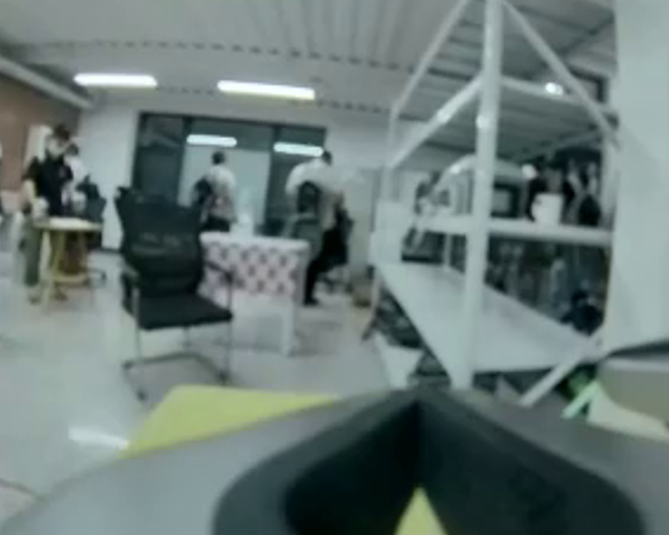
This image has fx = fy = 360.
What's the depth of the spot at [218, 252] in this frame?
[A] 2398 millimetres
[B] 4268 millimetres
A
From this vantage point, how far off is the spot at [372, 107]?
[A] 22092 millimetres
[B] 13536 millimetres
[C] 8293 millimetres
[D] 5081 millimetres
D
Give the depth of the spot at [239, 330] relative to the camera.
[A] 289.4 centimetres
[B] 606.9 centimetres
A
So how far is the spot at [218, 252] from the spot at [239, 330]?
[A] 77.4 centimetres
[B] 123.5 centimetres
A
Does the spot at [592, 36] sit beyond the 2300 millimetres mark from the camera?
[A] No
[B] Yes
A
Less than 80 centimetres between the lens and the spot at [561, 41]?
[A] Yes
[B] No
B
